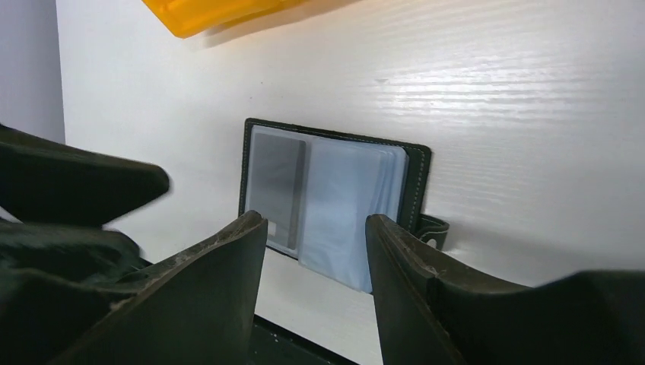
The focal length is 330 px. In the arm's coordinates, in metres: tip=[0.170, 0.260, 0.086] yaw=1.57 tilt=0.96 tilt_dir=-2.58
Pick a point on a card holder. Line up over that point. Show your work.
Card holder: at (325, 178)
Going straight down, the gripper lands at: (385, 200)
Offset right in the image ≈ -0.048 m
Offset up in the image ≈ 0.011 m
Image right, in the arm's axes = (cos(yaw), sin(yaw)) = (cos(1.57), sin(1.57)) = (0.001, 1.000)
Image up, in the arm's axes = (-sin(yaw), cos(yaw)) = (-1.000, 0.001)
Move = offset right × image right + offset up × image up = -0.048 × (0.001, 1.000) + 0.011 × (-1.000, 0.001) = (-0.011, -0.048) m
New position = tip + move = (0.170, 0.260) + (-0.011, -0.048) = (0.159, 0.212) m
Distance to move = √((-0.011)² + (-0.048)²) = 0.049 m
Lined up already (within 0.02 m)? 0.049 ≥ 0.02, so no
